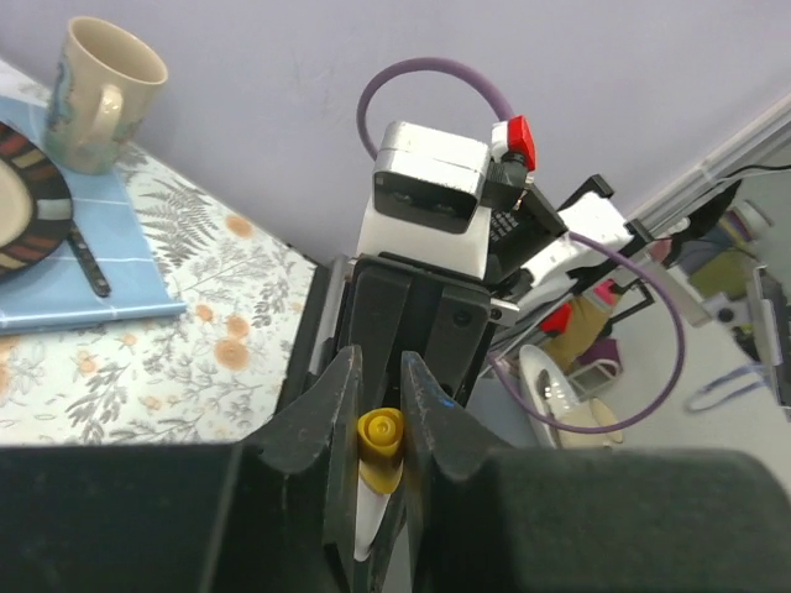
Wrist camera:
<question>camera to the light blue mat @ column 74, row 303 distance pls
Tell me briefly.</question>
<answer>Approximately 0.435 m.</answer>
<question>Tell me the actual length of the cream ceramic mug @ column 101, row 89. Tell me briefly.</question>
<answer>About 0.157 m.</answer>
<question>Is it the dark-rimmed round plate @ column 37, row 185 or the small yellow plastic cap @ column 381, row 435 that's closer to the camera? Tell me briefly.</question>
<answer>Going with the small yellow plastic cap.</answer>
